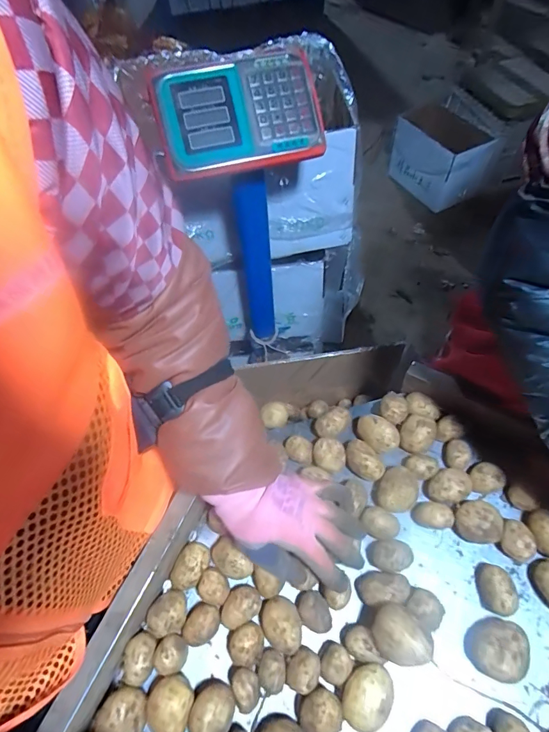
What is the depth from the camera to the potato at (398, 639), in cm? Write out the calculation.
Edges: (401, 605), (401, 666)
True size across the line of sight ≈ 5.9 cm
Size in pixels = 666 - 605 = 61 px
Focal length ≈ 400 px
Depth = focal length * true size / size in pixels = 400 * 5.9 / 61 = 38.7 cm
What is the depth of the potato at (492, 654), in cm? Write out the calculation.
Edges: (496, 617), (496, 681)
True size across the line of sight ≈ 6.5 cm
Size in pixels = 681 - 617 = 64 px
Depth = focal length * true size / size in pixels = 400 * 6.5 / 64 = 40.6 cm
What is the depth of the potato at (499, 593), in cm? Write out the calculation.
Edges: (488, 563), (504, 616)
True size across the line of sight ≈ 6.1 cm
Size in pixels = sqrt((504 - 488)^2 + (616 - 563)^2) = 55 px
Depth = focal length * true size / size in pixels = 400 * 6.1 / 55 = 44.4 cm
